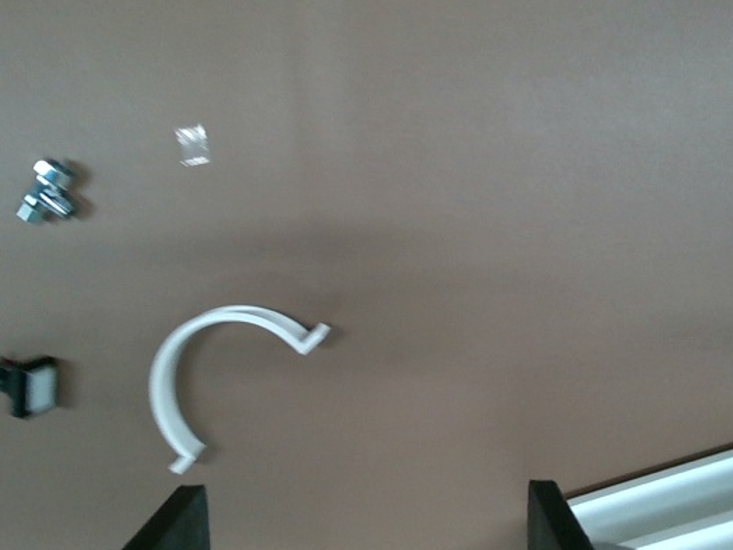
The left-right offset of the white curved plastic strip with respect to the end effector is 3.4 in to the left.
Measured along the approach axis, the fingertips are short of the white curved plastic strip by 12.1 in.
